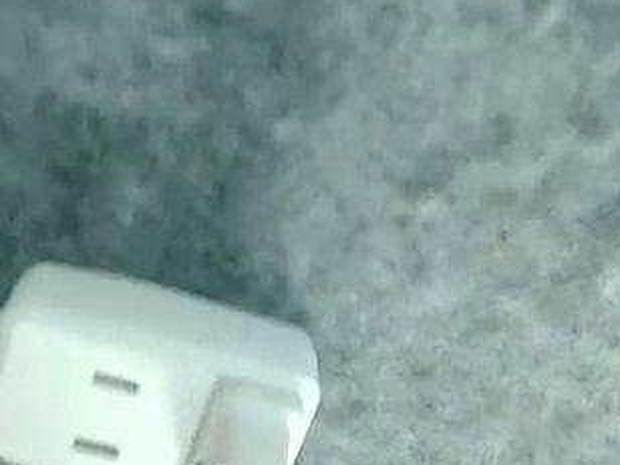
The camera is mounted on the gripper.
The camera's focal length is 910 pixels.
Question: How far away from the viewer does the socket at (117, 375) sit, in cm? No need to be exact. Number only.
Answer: 14

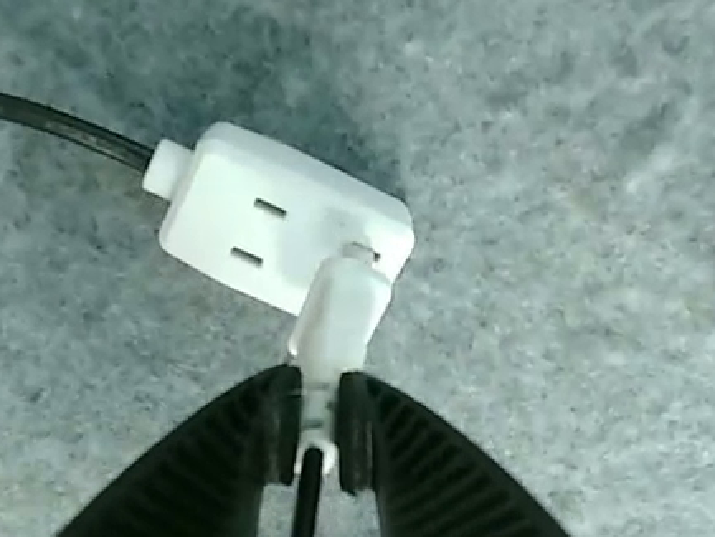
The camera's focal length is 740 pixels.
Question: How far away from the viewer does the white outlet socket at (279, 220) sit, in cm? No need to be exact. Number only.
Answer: 15

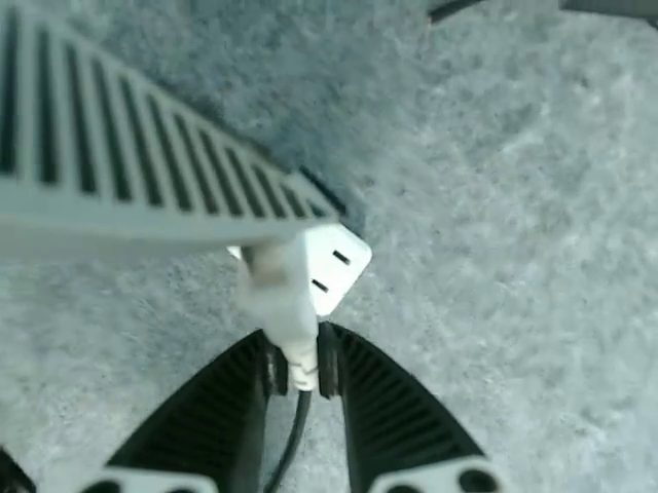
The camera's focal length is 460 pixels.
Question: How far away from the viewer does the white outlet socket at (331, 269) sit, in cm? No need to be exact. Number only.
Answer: 17

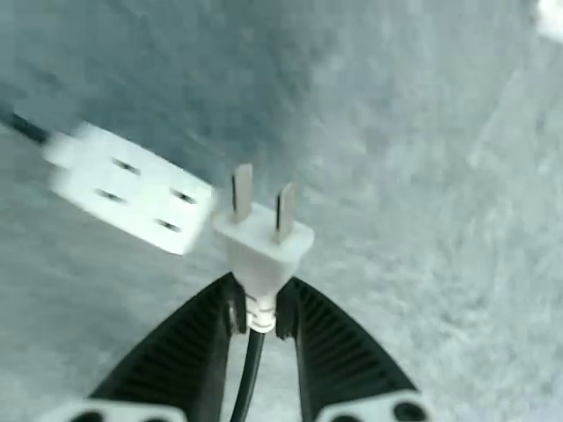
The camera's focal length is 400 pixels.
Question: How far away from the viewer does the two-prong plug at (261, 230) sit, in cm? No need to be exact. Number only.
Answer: 12

